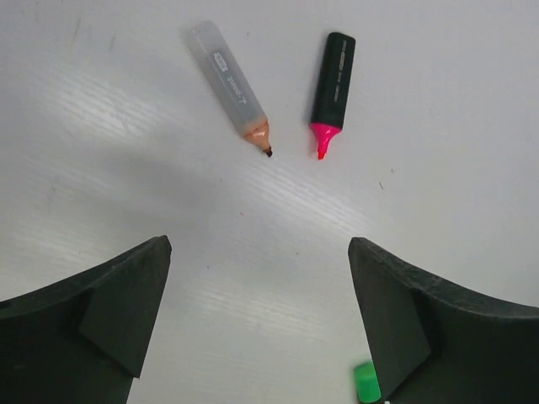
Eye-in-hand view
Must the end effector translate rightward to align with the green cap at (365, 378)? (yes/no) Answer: yes
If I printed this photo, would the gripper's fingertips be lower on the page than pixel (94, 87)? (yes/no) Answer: yes
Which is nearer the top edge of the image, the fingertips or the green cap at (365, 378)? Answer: the fingertips
